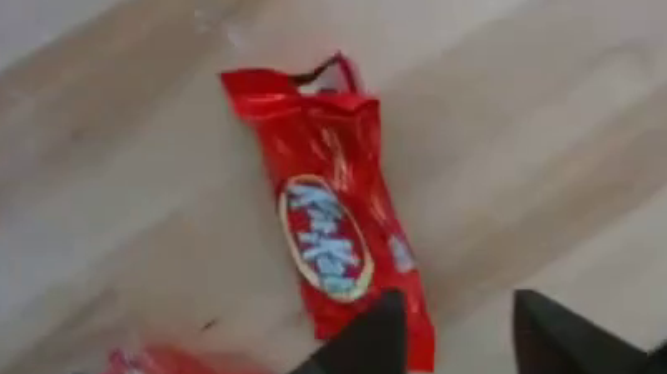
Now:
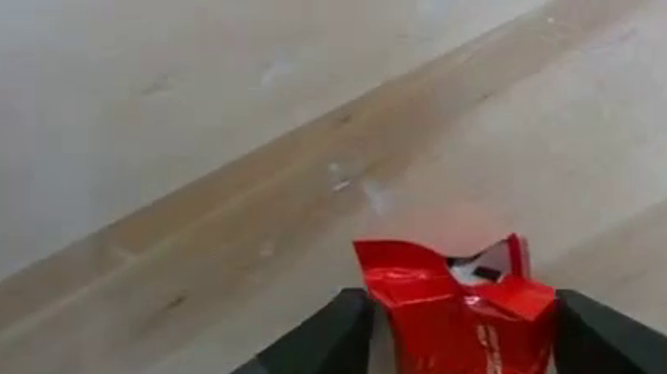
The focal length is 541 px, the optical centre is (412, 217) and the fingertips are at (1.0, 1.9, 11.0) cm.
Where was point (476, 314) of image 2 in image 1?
[320, 120]
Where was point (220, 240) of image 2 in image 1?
[111, 77]
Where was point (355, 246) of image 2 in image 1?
[221, 77]
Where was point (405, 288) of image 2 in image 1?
[264, 106]
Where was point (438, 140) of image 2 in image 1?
out of view
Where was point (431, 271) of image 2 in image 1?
[284, 92]
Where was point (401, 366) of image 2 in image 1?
[268, 168]
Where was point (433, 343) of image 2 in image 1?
[291, 148]
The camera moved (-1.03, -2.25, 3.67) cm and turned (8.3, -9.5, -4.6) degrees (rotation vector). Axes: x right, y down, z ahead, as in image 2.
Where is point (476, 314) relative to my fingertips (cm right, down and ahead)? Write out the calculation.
Match in image 1: (320, 120)
Lens distortion: small
Without the rotation = (320, 120) rotated by (-8.3, 9.5, 4.6) degrees = (416, 197)
Disparity in y = 197 − 314 = -117 px
Pixels from centre = 197 − 217 = -20 px
Depth = (focal length × move down − pixels from centre × move ahead) / disparity = (541 × (-2.25) − (-20) × 3.67) / (-117) = (-1217.25 − (-73.4)) / (-117) = -1143.85 / (-117) = 9.8 cm
Right of the camera = (x − centre x) × depth / focal length = (476 − 412) × 9.8 / 541 = 1.2 cm
Down from the camera = (y − centre y) × depth / focal length = (314 − 217) × 9.8 / 541 = 1.8 cm
From the fingertips = (right, down, depth) − fingertips = (1.2, 1.8, 9.8) − (1.0, 1.9, 11.0) = (0.2, -0.1, -1.2) cm
Between the fingers? yes
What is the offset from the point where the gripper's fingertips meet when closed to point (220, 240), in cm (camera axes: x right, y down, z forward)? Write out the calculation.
Match in image 1: (111, 77)
Lens distortion: small
Without the rotation = (111, 77) rotated by (-8.3, 9.5, 4.6) degrees = (234, 147)
Disparity in y = 147 − 240 = -93 px
Pixels from centre = 147 − 217 = -70 px
Depth = (focal length × move down − pixels from centre × move ahead) / disparity = (541 × (-2.25) − (-70) × 3.67) / (-93) = (-1217.25 − (-256.9)) / (-93) = -960.35 / (-93) = 10.3 cm
Right of the camera = (x − centre x) × depth / focal length = (220 − 412) × 10.3 / 541 = -3.7 cm
Down from the camera = (y − centre y) × depth / focal length = (240 − 217) × 10.3 / 541 = 0.4 cm
From the fingertips = (right, down, depth) − fingertips = (-3.7, 0.4, 10.3) − (1.0, 1.9, 11.0) = (-4.7, -1.5, -0.7) cm
Between the fingers? maybe
